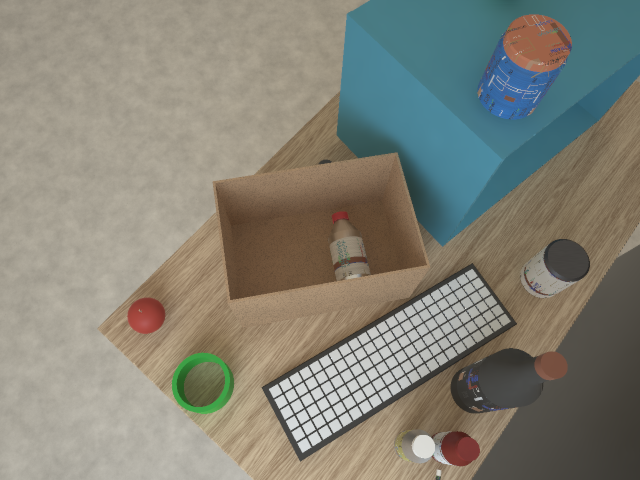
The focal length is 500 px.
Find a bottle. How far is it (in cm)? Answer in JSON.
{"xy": [414, 446], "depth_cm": 68.9}
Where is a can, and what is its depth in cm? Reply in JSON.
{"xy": [555, 268], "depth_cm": 80.6}
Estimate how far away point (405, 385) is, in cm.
82.4
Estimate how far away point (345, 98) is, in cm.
89.3
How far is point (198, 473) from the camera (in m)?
1.478
